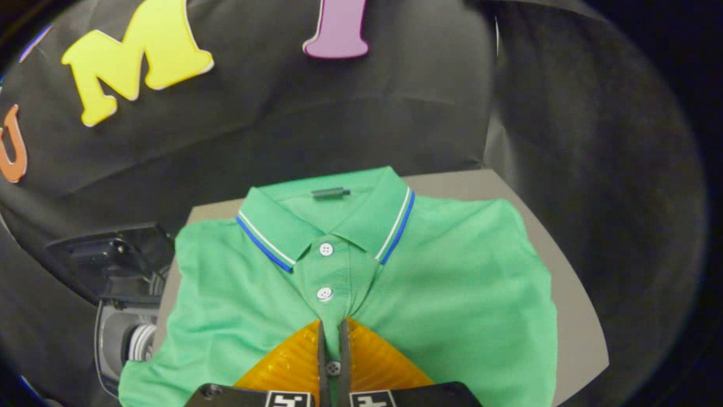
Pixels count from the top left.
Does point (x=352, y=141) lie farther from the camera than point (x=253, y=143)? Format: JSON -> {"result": true}
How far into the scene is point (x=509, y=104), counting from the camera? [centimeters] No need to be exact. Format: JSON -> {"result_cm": 52}
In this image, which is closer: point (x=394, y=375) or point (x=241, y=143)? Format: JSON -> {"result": "point (x=394, y=375)"}
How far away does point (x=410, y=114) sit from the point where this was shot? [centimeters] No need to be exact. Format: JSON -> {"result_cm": 63}
